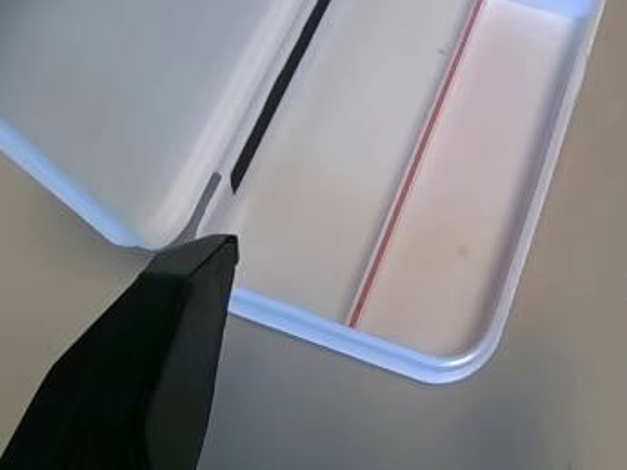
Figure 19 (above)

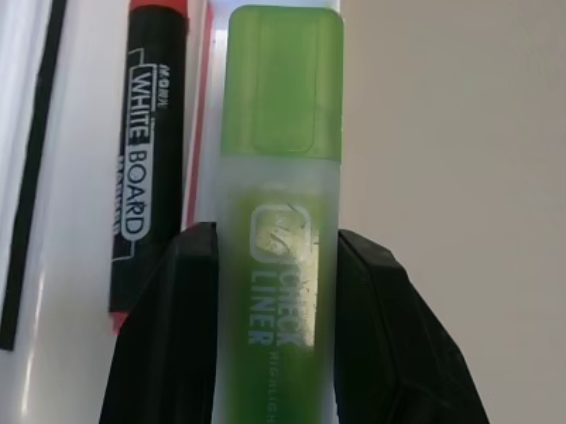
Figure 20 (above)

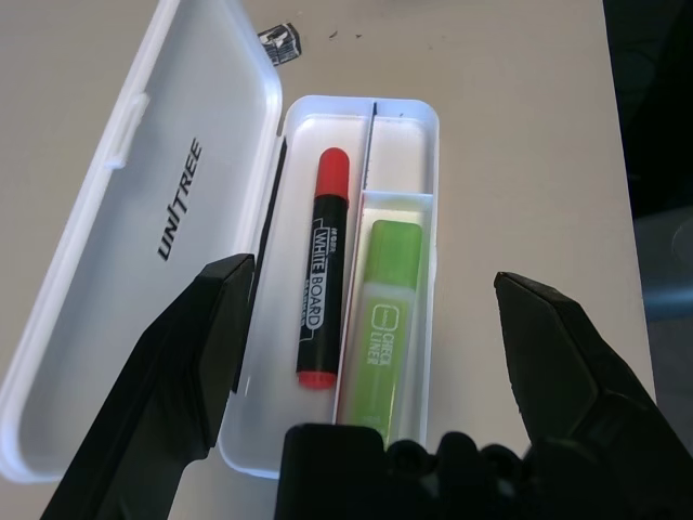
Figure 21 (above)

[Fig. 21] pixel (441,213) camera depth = 8.7 inches
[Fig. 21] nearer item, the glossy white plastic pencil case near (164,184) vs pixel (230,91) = The glossy white plastic pencil case near (164,184)
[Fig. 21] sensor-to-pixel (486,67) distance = 10.1 inches
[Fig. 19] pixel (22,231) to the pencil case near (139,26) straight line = 3.2 inches
